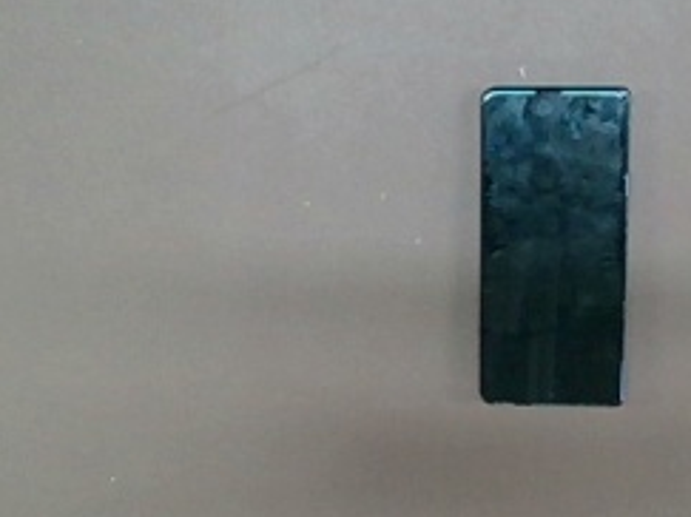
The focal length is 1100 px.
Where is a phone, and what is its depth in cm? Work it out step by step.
Position in the image: (555, 143)
Endpoints: (555, 89), (555, 404)
Size in the image = 404 - 89 = 315 px
Physical size ≈ 15.6 cm
Depth = focal length · physical size / size in the image = 1100 · 15.6 / 315 = 54.5 cm
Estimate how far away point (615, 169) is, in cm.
53.6
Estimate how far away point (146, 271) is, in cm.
54.9
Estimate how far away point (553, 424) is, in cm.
55.8
